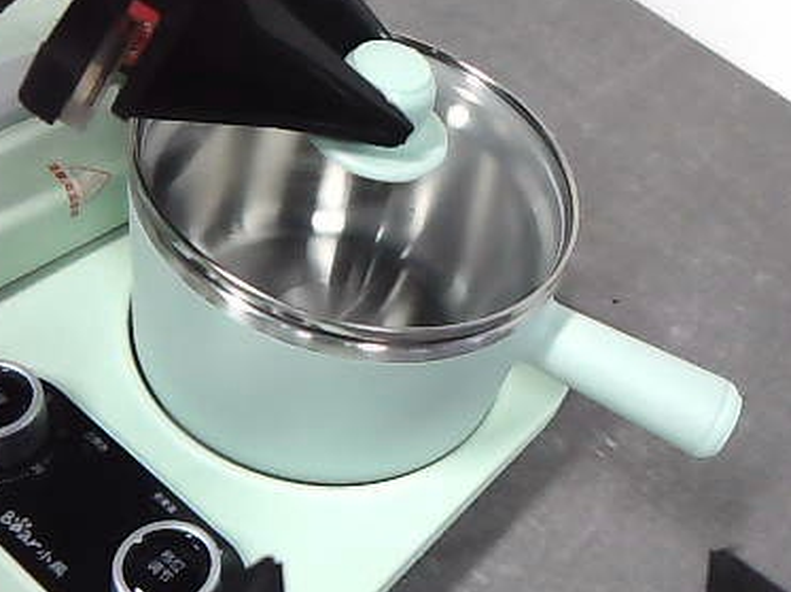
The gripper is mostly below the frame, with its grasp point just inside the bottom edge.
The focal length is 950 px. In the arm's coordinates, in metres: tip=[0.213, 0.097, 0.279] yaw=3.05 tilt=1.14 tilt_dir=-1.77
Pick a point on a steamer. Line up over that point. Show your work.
Steamer: at (310, 382)
Spot straight below the gripper: below the picture
Gap right in the picture ≈ -0.029 m
Gap up in the picture ≈ 0.142 m
Picture right, in the arm's axes = (cos(yaw), sin(yaw)) = (cos(3.05), sin(3.05)) = (-0.996, 0.091)
Picture up, in the arm's axes = (-sin(yaw), cos(yaw)) = (-0.091, -0.996)
Move = gap right × picture right + gap up × picture up = -0.029 × (-0.996, 0.091) + 0.142 × (-0.091, -0.996) = (0.016, -0.144) m
Target = tip + move = (0.213, 0.097) + (0.016, -0.144) = (0.229, -0.047) m
Distance to move = √(0.016² + (-0.144)²) = 0.145 m
Lined up before moving (within 0.02 m)? 0.145 ≥ 0.02, so no
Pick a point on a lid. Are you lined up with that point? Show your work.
Lid: at (478, 126)
Spot straight below the gripper: below the picture
Gap right in the picture ≈ 0.016 m
Gap up in the picture ≈ 0.260 m
Picture right, in the arm's axes = (cos(yaw), sin(yaw)) = (cos(3.05), sin(3.05)) = (-0.996, 0.091)
Picture up, in the arm's axes = (-sin(yaw), cos(yaw)) = (-0.091, -0.996)
Move = gap right × picture right + gap up × picture up = 0.016 × (-0.996, 0.091) + 0.260 × (-0.091, -0.996) = (-0.040, -0.258) m
Target = tip + move = (0.213, 0.097) + (-0.040, -0.258) = (0.173, -0.161) m
Distance to move = √((-0.040)² + (-0.258)²) = 0.261 m
Lined up (within 0.02 m)? 0.261 ≥ 0.02, so no
